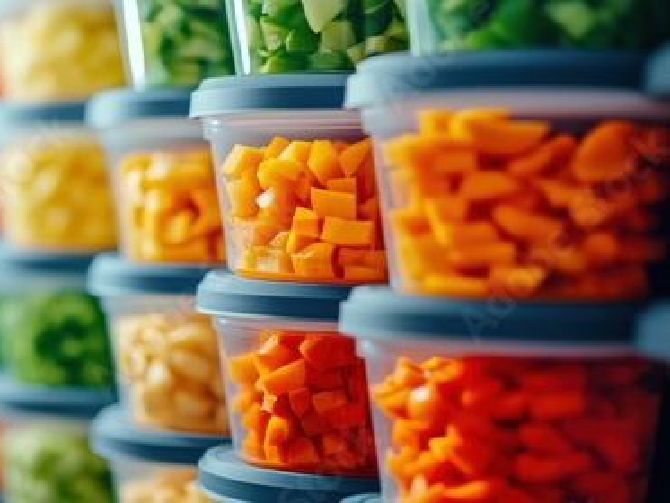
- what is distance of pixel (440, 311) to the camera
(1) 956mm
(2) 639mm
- (1) 956mm
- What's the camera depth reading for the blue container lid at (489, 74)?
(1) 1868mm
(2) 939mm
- (2) 939mm
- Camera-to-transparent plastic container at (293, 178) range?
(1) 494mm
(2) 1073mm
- (2) 1073mm
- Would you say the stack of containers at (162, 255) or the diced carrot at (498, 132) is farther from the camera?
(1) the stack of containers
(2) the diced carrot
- (1) the stack of containers
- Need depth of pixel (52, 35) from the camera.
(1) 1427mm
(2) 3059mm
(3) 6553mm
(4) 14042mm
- (1) 1427mm
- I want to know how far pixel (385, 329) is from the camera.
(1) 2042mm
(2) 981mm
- (2) 981mm
